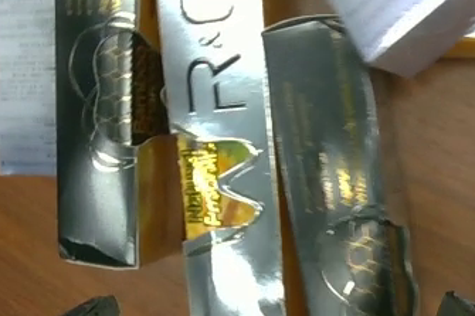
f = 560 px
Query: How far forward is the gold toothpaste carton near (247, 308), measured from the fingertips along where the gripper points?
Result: That'd be 53 mm.
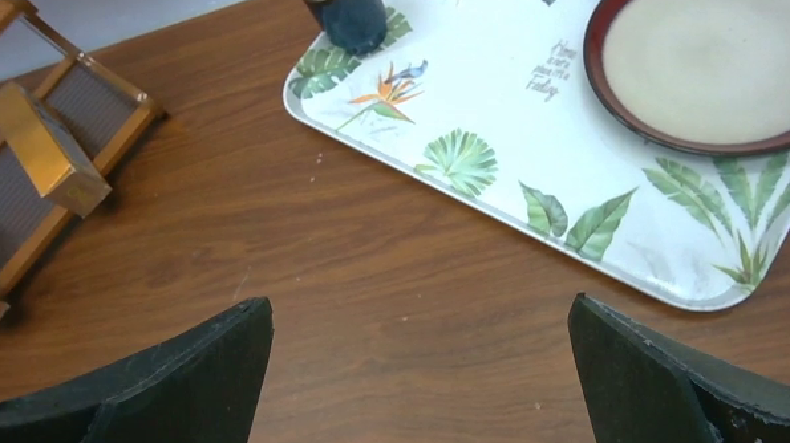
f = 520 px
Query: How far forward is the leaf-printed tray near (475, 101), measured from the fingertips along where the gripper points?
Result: That'd be 315 mm.
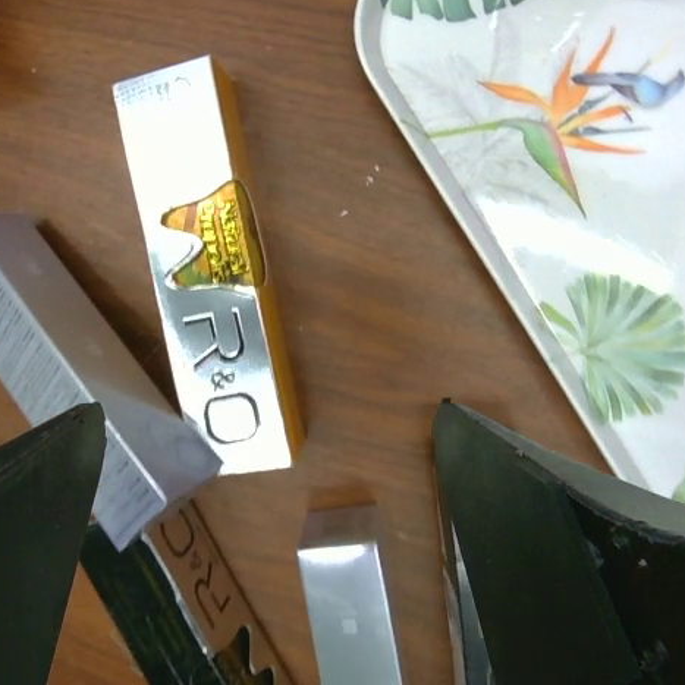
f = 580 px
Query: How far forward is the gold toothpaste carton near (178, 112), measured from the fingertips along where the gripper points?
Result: That'd be 157 mm.
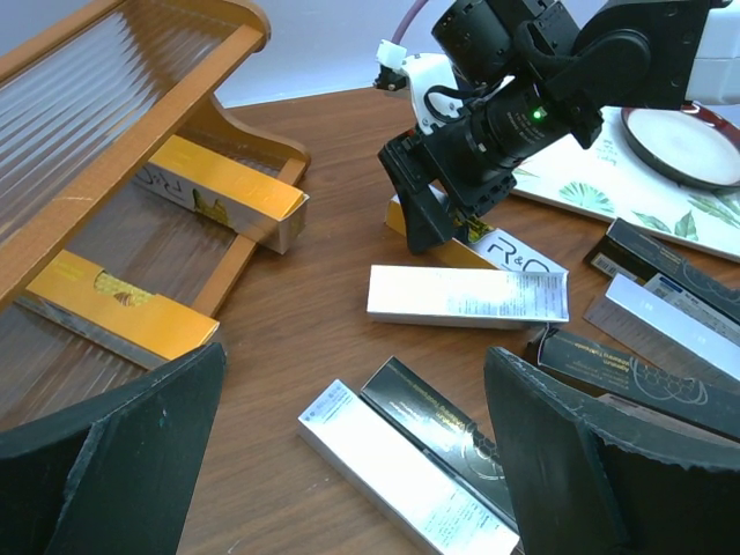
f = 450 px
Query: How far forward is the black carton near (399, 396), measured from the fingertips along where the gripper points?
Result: That'd be 81 mm.
